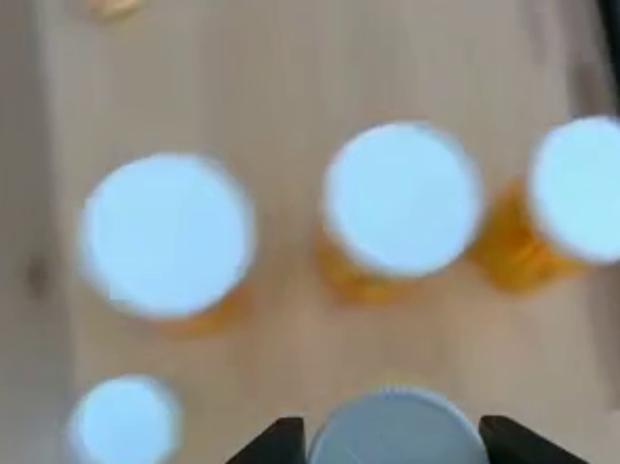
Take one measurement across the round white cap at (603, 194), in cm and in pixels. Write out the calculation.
Physical span ≈ 4.5 cm
Endpoints: (586, 119), (618, 259)
Apparent span = √((618 − 586)² + (259 − 119)²) = 144 px
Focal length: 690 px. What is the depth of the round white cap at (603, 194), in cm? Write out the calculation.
Depth = focal length × physical span ÷ apparent span = 690 × 4.5 ÷ 144 = 21.6 cm
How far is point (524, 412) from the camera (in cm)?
26.1
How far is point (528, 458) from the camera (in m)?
0.09
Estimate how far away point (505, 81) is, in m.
0.28
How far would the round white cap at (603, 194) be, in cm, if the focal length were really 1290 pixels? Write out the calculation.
Depth = focal length × physical span ÷ apparent span = 1290 × 4.5 ÷ 144 = 40.3 cm
